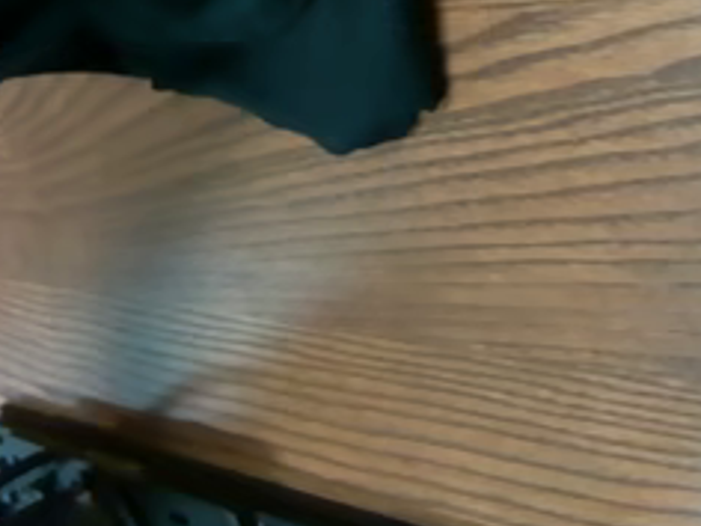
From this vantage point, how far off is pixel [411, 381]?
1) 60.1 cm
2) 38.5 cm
2
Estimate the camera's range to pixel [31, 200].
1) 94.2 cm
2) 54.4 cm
2
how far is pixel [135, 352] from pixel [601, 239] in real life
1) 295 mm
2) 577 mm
1
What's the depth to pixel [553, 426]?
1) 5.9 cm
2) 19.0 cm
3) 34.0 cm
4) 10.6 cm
3
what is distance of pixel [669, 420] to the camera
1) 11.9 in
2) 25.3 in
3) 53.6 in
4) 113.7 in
1
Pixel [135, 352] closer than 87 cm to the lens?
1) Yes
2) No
1
